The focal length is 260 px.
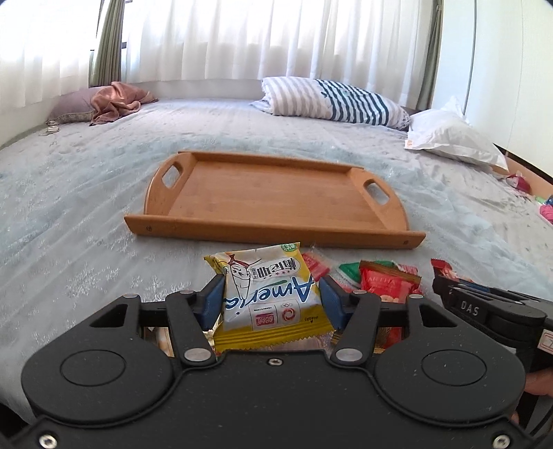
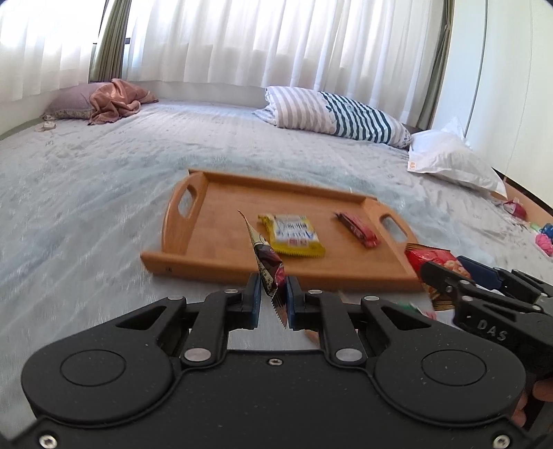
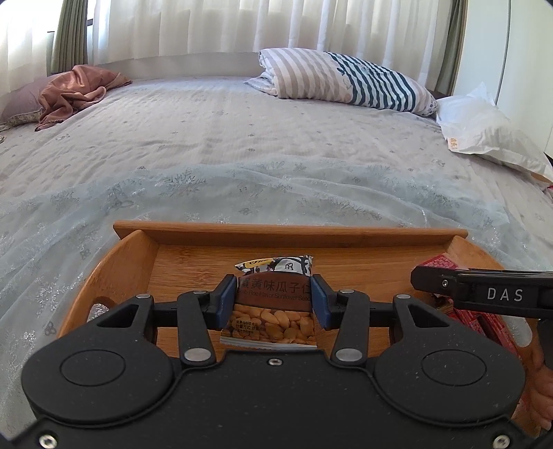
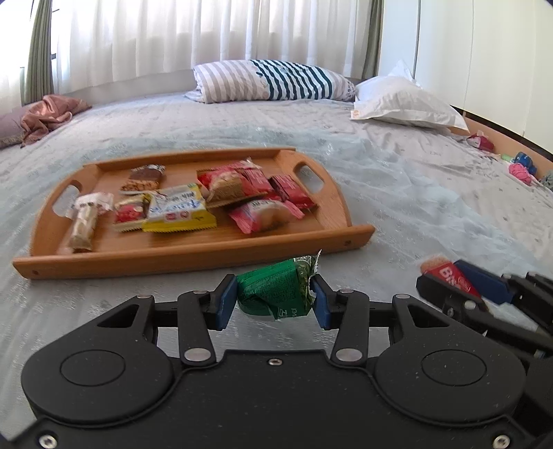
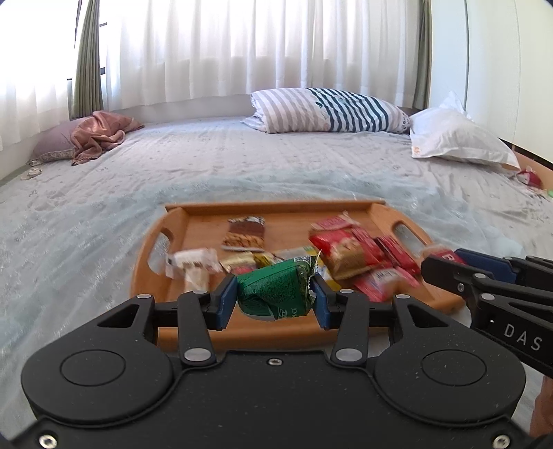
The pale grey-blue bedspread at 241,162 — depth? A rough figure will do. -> 682 mm
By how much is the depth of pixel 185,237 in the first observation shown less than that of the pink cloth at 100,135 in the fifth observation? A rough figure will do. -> 602 mm
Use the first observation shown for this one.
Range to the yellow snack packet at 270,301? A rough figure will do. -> 138 mm
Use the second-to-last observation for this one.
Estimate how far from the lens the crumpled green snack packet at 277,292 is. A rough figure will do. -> 132 mm
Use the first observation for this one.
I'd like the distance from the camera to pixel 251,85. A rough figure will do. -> 1526 mm
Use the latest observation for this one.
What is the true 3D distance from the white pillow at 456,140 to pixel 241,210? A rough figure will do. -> 897 mm
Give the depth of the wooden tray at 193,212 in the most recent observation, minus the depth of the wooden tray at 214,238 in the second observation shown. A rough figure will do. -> 78 mm
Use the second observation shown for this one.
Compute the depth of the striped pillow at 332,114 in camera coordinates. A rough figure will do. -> 1223 mm
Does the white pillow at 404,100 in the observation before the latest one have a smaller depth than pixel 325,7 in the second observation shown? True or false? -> true
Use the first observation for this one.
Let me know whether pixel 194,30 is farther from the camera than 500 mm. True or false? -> true
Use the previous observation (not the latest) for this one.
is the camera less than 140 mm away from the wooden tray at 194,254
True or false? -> false
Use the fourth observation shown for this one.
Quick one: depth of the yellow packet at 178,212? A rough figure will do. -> 244 mm
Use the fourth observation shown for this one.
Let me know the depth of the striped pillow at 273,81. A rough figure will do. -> 1132 mm
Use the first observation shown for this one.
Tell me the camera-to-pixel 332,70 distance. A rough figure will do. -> 1523 mm
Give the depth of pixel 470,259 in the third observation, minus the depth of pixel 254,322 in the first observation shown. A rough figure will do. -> 81 mm
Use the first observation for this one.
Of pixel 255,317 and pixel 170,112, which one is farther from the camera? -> pixel 170,112
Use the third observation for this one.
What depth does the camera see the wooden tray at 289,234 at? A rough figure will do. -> 211 mm
